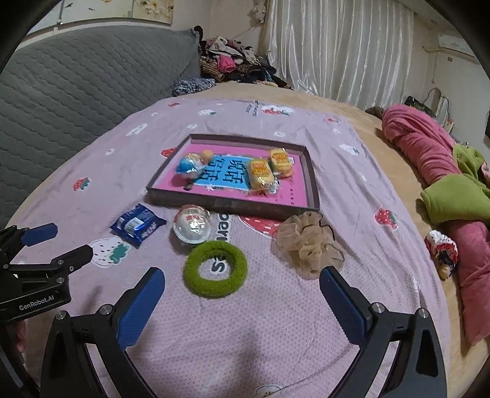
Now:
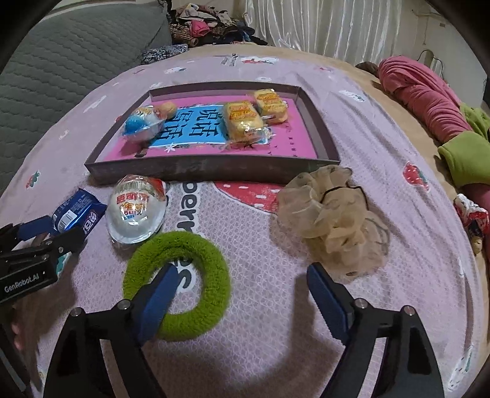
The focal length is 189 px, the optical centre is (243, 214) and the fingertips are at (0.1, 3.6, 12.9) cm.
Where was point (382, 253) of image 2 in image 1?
[337, 266]
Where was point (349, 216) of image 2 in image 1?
[312, 239]
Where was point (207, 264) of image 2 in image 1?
[237, 257]
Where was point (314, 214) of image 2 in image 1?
[295, 238]
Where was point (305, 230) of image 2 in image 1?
[289, 246]
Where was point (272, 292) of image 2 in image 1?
[268, 277]
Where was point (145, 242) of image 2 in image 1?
[201, 243]
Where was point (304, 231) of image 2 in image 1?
[289, 246]
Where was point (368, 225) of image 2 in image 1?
[328, 247]
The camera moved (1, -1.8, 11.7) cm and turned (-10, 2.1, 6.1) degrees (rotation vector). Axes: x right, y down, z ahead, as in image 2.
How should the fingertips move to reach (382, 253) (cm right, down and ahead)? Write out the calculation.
Same point in image 1: (337, 266)
Lens distortion: too large to triangulate
Estimated depth ≈ 11.5 cm
Right of the camera ≈ 10.8 cm
Down from the camera ≈ 3.1 cm
From the fingertips = (right, down, depth) - fingertips = (10.8, 3.1, 11.5) - (0.1, 3.6, 12.9) = (10.7, -0.5, -1.4) cm
Between the fingers? no
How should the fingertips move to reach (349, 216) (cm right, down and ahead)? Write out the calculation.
Same point in image 1: (312, 239)
Lens distortion: too large to triangulate
Estimated depth ≈ 11.0 cm
Right of the camera ≈ 7.0 cm
Down from the camera ≈ 0.2 cm
From the fingertips = (right, down, depth) - fingertips = (7.0, 0.2, 11.0) - (0.1, 3.6, 12.9) = (6.9, -3.4, -1.9) cm
Between the fingers? no
